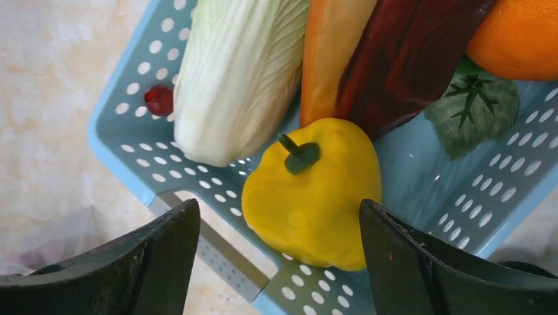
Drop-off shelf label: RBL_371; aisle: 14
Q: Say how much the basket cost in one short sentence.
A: I can't tell the basket's price from a photo.
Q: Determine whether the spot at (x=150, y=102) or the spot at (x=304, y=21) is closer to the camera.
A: The spot at (x=304, y=21).
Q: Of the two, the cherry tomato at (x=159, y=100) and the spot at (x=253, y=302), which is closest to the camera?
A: The spot at (x=253, y=302).
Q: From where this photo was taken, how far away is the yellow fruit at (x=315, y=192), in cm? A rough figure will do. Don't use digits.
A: Sixteen centimetres.
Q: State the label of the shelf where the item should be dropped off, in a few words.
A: Shelf RBL_371
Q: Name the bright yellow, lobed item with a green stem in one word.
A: Pepper
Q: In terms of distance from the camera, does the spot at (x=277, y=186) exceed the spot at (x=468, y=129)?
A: No.
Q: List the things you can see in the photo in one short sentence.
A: A blue basket holds a yellow bell pepper, a pale cabbage, a small round red item, a dark green leafy item, a long dark reddish item and some orange produce.
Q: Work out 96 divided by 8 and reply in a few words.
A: It is 12
